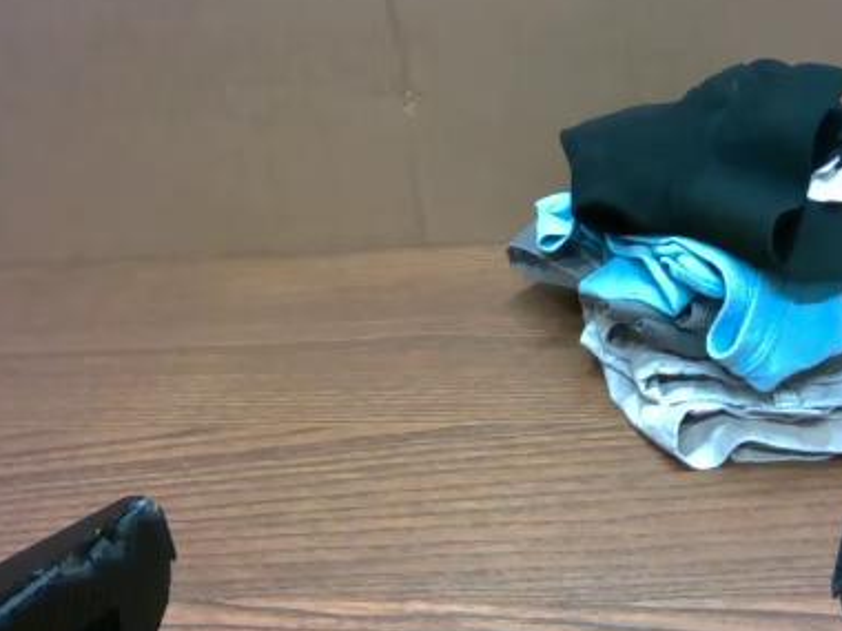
### For alignment with the dark cloth located at (x=690, y=167), what lateral step should the arm take, in mm?
97 mm right

### What distance along the pointing axis separates the jaws from the dark cloth located at (x=690, y=167), in mm?
299 mm

